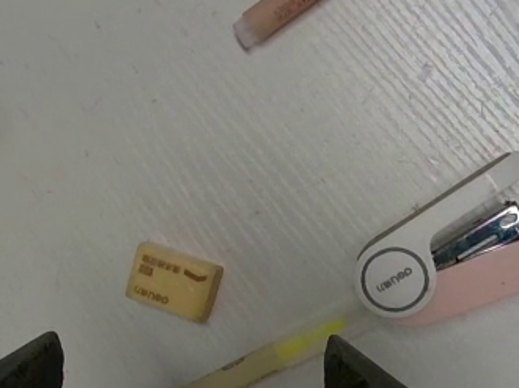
Q1. Do you know how wide the tan eraser @ <173, 281> is? Answer in a sentence.
A1. I'd put it at 2 cm.

Q2. Guess the length of the tan eraser @ <173, 281>. Answer in a sentence.
A2. It's about 3 cm long.

Q3. How much distance separates the camera from the tan eraser @ <173, 281>? Tell me briefly.
A3. About 23 cm from the camera.

